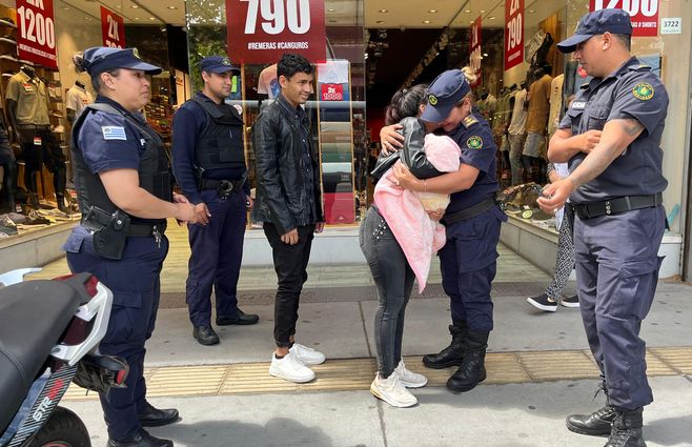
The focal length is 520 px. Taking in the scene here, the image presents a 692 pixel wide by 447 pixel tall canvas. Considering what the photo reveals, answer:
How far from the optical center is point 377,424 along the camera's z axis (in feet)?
8.85

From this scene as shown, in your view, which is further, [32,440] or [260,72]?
[260,72]

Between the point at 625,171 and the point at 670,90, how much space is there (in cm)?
344

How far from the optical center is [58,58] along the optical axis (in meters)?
7.80

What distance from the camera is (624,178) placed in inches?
93.0

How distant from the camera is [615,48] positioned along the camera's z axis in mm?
2395

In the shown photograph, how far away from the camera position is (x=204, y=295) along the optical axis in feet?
12.5

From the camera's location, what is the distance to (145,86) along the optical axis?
2479mm

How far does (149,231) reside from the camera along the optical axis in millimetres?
2410

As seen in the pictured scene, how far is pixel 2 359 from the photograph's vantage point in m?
1.60

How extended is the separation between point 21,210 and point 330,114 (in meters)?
4.44

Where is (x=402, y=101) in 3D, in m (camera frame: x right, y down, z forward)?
(0.30, -0.66, 2.81)

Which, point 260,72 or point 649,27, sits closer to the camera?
point 649,27

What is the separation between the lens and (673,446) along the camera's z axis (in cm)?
244

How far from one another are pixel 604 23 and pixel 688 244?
358 centimetres

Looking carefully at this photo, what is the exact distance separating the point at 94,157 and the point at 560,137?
88.1 inches

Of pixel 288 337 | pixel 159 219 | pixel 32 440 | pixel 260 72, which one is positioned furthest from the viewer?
pixel 260 72

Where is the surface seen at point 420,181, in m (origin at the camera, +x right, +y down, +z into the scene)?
(0.38, -0.21, 2.65)

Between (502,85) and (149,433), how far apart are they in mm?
7756

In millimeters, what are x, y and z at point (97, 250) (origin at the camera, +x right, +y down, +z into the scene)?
(-1085, 119, 2271)

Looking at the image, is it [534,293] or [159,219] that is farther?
[534,293]

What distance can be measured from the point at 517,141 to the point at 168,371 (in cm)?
613

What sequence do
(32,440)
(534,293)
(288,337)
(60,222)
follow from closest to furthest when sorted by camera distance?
(32,440)
(288,337)
(534,293)
(60,222)
